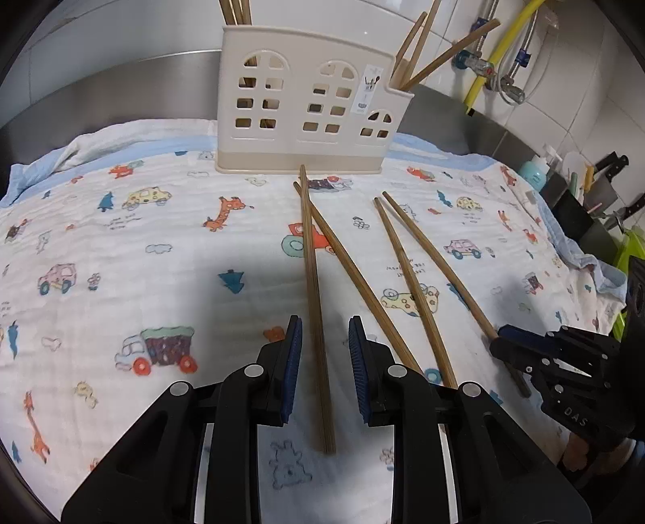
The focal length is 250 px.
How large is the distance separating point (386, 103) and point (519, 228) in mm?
302

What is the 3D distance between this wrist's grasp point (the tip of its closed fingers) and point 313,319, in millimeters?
18

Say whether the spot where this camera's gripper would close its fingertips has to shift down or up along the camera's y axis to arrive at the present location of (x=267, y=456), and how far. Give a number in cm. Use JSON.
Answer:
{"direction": "down", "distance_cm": 6.2}

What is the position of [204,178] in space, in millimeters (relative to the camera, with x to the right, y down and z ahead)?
(-113, -78, 206)

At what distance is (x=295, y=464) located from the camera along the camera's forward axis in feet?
0.303

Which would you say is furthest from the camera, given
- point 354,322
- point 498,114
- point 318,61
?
point 498,114

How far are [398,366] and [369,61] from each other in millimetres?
224

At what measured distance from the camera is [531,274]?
0.246 m

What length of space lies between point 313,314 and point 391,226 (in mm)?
113

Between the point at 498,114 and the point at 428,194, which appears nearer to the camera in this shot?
the point at 428,194

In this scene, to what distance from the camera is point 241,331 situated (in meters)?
0.131

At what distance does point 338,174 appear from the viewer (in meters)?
0.256

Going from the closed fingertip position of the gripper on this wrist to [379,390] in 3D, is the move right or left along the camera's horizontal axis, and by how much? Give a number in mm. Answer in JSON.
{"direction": "right", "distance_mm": 18}

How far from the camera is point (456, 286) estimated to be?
190mm

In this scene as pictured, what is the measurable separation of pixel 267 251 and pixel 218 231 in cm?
4.1

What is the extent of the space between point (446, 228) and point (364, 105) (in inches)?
6.03

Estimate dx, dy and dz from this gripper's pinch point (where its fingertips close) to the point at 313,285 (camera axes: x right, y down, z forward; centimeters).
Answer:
(-0.8, -1.9, 3.1)

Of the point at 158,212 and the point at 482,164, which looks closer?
the point at 158,212

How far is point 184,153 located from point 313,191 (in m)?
0.156

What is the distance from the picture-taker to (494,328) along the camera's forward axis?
17.5 centimetres

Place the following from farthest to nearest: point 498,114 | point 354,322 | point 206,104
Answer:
point 498,114, point 206,104, point 354,322

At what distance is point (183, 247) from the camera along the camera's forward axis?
15.5cm

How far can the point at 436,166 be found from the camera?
359 millimetres

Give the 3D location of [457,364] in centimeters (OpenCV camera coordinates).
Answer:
(9.3, 7.3, 14.7)

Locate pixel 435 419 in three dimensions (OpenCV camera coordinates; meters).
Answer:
(0.031, 0.044, 0.054)

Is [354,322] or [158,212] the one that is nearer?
[354,322]

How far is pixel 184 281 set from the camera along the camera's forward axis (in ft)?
0.460
